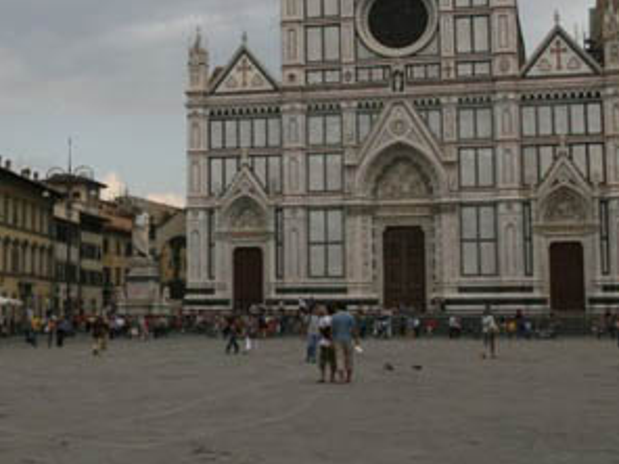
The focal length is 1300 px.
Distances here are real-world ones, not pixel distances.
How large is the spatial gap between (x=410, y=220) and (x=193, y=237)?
11.1 m

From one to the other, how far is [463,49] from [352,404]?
48.9 meters

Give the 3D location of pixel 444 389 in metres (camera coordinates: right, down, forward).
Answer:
(2.25, 2.66, 22.71)

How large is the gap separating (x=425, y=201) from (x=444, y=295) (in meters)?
4.75

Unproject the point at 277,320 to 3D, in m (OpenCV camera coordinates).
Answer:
(-1.56, 4.18, 62.03)

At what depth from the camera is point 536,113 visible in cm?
6496

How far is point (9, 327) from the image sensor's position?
64.8 meters

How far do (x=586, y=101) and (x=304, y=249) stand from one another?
50.7 ft

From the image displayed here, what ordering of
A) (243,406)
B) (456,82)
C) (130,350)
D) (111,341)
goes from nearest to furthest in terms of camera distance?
(243,406) → (130,350) → (111,341) → (456,82)

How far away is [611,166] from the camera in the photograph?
209 feet

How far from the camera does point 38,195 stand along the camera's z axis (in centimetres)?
7574

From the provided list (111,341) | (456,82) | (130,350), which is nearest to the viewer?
(130,350)

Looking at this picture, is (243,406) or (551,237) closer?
(243,406)

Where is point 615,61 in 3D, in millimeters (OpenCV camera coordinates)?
(14556, -8215, 64188)

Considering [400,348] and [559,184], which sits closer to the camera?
[400,348]

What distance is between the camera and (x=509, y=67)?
6529 cm

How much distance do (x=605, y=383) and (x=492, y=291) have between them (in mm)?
39479

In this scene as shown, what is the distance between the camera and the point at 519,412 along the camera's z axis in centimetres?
1760

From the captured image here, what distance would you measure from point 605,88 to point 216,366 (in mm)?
37767

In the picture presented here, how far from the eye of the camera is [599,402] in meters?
19.9

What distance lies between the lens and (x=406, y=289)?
66.2m

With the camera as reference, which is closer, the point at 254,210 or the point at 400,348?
the point at 400,348

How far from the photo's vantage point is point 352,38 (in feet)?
220
